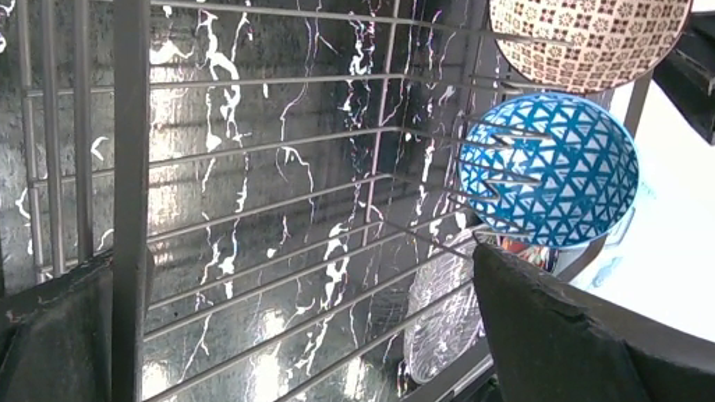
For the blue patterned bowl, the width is 11.4 centimeters.
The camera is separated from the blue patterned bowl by 36.2 centimeters.
